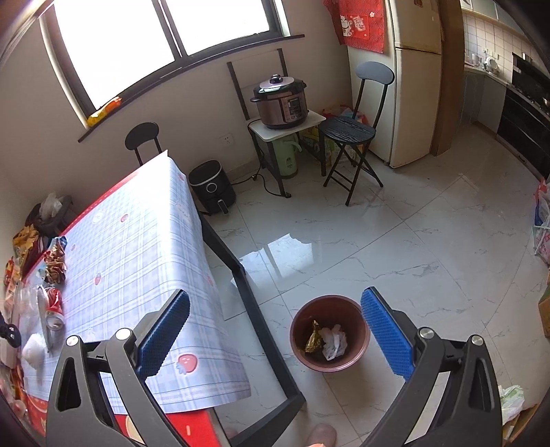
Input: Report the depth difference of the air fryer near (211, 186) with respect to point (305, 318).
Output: 0.547m.
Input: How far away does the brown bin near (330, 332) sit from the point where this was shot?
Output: 0.695m.
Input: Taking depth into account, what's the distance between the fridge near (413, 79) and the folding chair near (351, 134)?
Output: 0.578m.
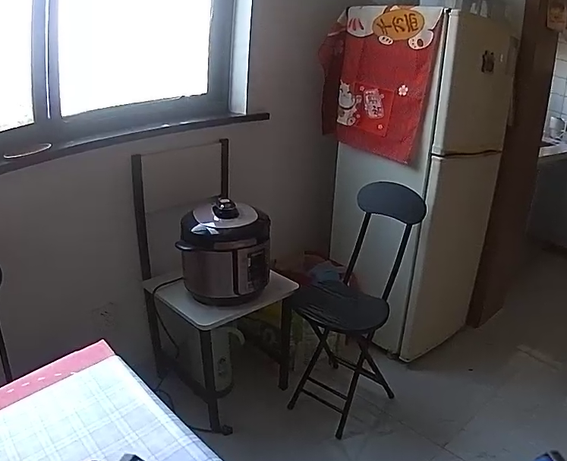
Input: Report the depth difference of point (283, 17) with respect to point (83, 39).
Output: 0.302m.
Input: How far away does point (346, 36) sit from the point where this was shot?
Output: 1.652m.
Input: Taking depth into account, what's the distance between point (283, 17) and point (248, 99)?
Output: 0.342m.
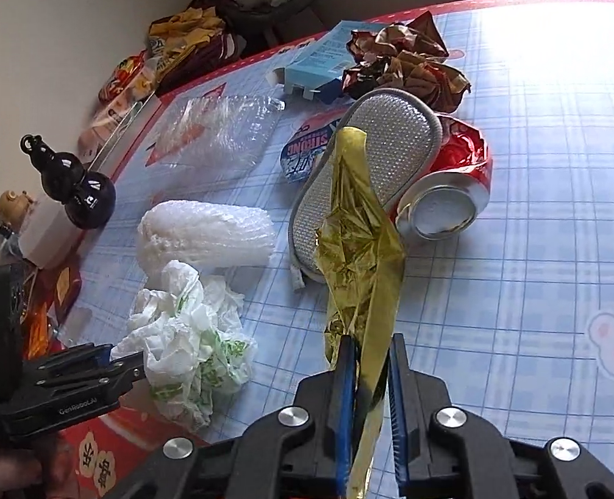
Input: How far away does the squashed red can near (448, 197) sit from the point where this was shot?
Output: 0.226m.
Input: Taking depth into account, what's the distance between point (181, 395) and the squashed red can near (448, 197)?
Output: 0.217m.
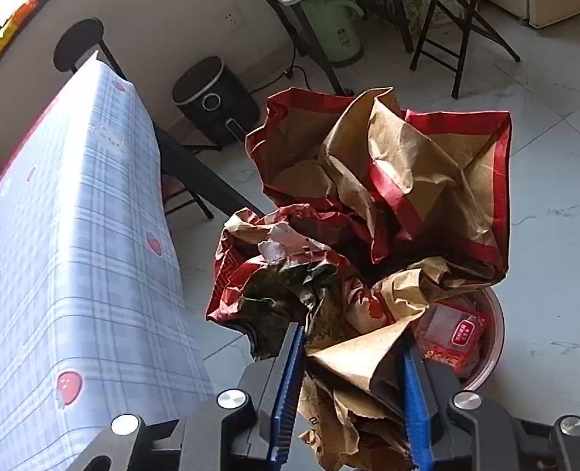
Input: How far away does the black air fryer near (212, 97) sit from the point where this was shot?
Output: 1.171m.
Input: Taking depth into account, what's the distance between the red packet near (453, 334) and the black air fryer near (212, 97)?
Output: 1.045m.
